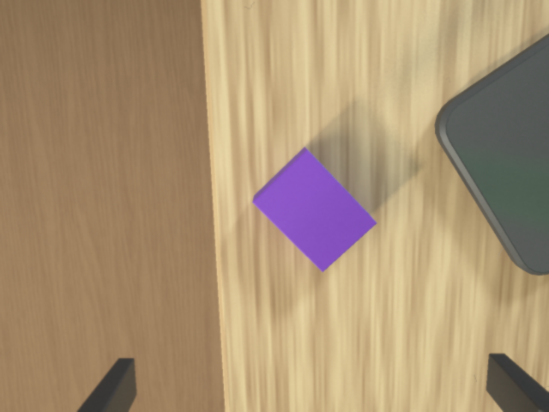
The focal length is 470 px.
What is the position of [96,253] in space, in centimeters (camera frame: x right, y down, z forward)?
(-40.5, 10.8, 107.3)

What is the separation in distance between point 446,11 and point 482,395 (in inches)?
5.79

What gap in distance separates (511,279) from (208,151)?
889mm

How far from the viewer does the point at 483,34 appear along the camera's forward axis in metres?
0.161

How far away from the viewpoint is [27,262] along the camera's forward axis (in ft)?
3.534

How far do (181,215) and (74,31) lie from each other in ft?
1.449

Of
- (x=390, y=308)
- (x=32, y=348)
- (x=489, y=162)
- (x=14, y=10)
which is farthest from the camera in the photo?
(x=32, y=348)

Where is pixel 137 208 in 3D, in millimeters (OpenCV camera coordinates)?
(-305, 5, 1051)

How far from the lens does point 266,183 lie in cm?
17.2

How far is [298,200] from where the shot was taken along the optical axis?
15.9 centimetres

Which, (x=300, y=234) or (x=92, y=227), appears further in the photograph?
(x=92, y=227)

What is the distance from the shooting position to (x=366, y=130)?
0.550 ft

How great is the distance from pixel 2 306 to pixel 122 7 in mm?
732

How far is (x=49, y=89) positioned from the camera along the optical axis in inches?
39.26

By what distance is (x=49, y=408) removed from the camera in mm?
1156

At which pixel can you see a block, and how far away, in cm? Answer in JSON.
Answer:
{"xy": [313, 209], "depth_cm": 16.0}

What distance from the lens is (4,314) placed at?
3.622ft

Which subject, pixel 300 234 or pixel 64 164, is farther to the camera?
pixel 64 164
